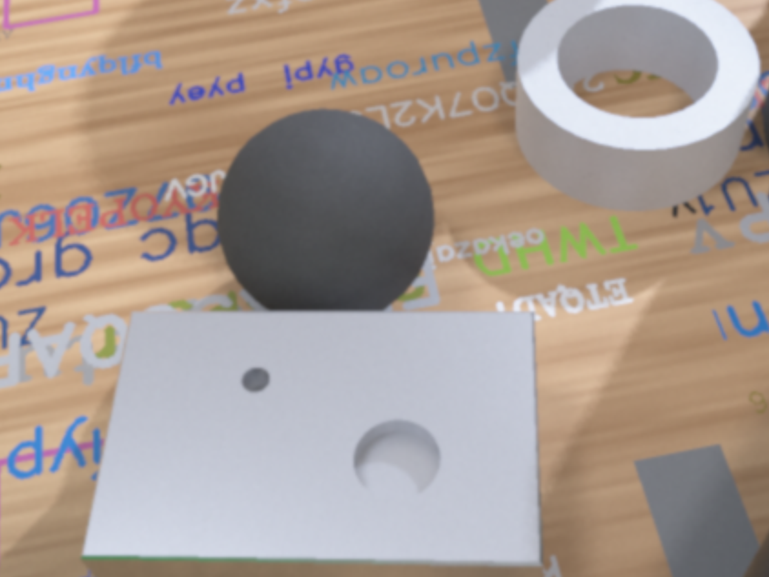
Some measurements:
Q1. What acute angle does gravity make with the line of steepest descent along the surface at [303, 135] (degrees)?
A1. 79

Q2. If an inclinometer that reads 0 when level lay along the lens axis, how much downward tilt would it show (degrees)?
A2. 56

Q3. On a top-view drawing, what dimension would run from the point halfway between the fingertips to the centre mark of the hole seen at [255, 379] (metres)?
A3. 0.06

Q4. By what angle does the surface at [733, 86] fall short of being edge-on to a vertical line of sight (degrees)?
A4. 90

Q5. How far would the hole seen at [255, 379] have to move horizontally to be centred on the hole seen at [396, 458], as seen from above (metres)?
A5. 0.03

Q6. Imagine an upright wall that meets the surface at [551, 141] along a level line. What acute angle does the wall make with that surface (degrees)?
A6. 0

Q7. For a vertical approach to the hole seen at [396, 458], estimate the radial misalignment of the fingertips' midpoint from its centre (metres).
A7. 0.04

